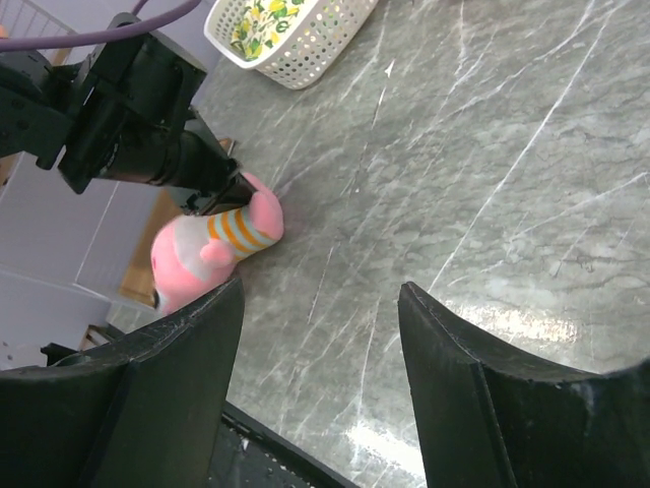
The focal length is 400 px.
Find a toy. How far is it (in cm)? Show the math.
Pixel: (197, 251)
Edge pixels: (154, 278), (277, 201)
Size in pixels = √((277 − 154)² + (278 − 201)²) = 145 px
Actual size ≈ 17.1 cm
Distance = focal length × actual size / size in pixels = 400 × 17.1 / 145 = 47.2 cm
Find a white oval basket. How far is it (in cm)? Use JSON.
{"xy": [326, 24], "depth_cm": 49.8}
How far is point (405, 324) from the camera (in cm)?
13.2
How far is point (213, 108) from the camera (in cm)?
76.9
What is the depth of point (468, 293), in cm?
30.7
